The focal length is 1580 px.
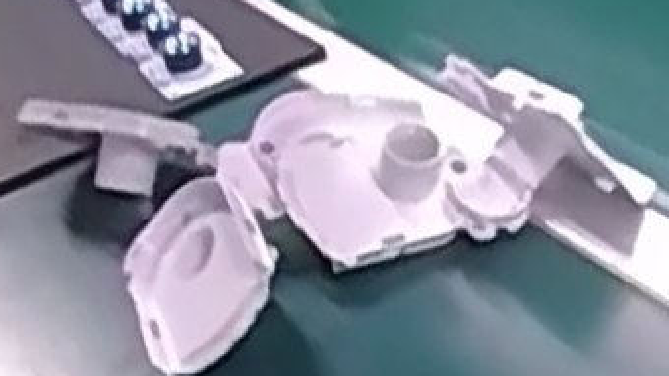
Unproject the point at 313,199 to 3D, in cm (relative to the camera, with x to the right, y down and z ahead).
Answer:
(-0.9, 0.5, 65.7)

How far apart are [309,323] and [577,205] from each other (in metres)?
0.129

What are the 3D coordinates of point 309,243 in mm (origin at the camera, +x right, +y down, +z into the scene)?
(-10, 23, 650)

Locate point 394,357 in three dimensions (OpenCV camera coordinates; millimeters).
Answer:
(24, 66, 622)

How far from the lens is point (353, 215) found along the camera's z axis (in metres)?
0.652

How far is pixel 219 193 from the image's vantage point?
0.651 meters

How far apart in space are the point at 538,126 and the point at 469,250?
0.206 feet

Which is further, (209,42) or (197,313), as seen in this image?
(209,42)

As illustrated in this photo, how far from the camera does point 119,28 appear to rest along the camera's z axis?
0.867 meters

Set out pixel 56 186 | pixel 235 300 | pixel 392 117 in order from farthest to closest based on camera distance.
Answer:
1. pixel 56 186
2. pixel 392 117
3. pixel 235 300

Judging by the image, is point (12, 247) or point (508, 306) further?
point (12, 247)

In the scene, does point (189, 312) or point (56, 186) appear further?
point (56, 186)

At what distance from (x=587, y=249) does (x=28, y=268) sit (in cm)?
25.1

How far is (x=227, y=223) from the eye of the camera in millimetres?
645

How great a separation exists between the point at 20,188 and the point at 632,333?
31.0 centimetres

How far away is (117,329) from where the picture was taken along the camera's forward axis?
656 mm

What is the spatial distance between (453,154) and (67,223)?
18.8 cm

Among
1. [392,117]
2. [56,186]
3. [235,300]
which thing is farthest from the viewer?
[56,186]

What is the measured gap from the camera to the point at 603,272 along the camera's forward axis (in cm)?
65.1

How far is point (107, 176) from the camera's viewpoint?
0.725 meters

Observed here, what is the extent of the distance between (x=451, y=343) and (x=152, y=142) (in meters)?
0.178

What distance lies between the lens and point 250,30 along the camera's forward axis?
32.37 inches

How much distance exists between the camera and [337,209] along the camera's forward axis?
655mm
